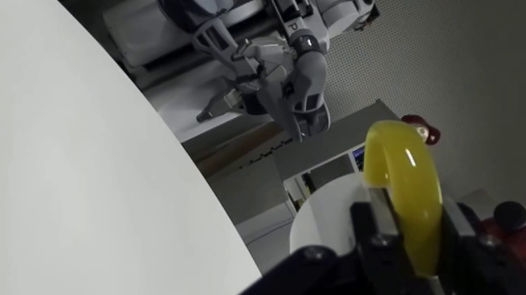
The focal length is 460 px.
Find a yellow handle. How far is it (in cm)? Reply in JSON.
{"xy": [411, 190], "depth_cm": 15.3}
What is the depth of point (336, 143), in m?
2.559
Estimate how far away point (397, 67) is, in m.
2.825
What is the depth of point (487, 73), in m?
2.929
